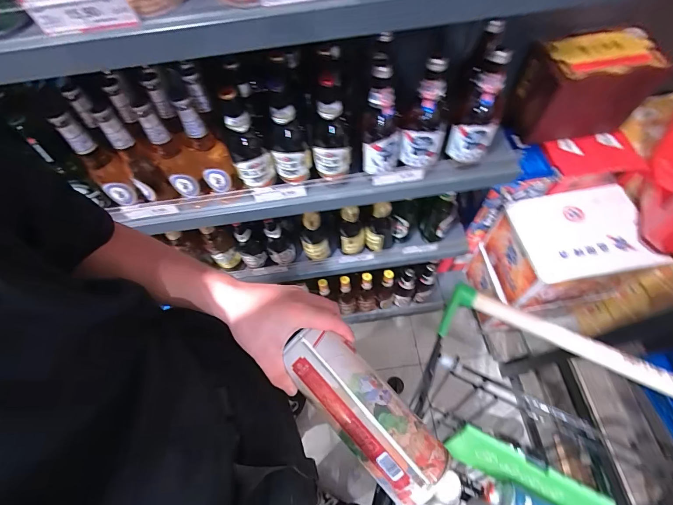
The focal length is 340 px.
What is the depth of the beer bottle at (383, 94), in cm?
57.2
